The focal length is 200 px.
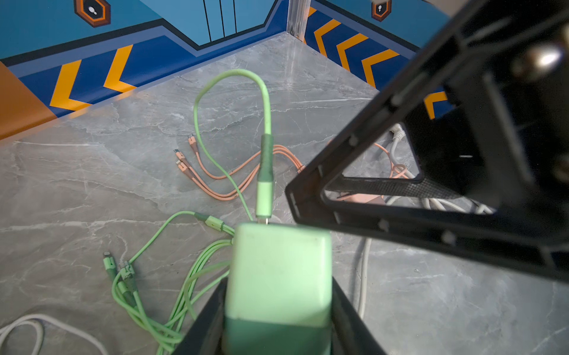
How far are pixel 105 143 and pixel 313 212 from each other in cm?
37.5

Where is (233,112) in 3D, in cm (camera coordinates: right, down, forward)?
(-8.2, -10.8, 37.3)

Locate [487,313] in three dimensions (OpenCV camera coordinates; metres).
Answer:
(0.252, 0.157, 0.239)

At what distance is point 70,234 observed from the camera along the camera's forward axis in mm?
242

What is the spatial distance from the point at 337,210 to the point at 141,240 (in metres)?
0.265

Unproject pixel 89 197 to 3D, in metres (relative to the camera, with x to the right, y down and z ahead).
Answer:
(-0.251, 0.030, 0.266)

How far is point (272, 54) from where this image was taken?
19.20 inches

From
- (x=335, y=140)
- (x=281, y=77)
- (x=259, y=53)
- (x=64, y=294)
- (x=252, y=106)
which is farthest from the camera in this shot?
(x=259, y=53)

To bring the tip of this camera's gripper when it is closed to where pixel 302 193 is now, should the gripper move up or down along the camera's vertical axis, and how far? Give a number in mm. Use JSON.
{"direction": "up", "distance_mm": 44}

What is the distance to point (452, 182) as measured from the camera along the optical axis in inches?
4.61

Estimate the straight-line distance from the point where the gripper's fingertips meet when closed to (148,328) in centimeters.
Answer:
18.5

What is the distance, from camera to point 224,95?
395 mm

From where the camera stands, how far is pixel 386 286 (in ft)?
0.801

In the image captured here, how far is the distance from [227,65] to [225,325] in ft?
1.561

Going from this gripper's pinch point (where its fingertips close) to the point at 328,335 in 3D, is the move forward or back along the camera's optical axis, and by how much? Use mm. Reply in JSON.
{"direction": "back", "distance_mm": 21}

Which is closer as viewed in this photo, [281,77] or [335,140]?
[335,140]

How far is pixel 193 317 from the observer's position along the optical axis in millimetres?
208

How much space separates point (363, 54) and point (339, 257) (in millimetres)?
478

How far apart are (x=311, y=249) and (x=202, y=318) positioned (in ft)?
0.145

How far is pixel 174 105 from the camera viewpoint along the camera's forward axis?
0.369m

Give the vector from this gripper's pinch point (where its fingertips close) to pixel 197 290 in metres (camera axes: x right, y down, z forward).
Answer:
(-0.089, 0.072, 0.130)

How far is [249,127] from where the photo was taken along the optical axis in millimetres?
358

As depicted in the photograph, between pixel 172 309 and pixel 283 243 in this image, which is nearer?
pixel 283 243

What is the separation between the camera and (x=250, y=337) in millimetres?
72

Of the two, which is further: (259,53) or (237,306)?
(259,53)

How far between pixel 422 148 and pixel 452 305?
9.32 inches

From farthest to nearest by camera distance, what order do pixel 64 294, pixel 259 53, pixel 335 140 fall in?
pixel 259 53 > pixel 64 294 > pixel 335 140
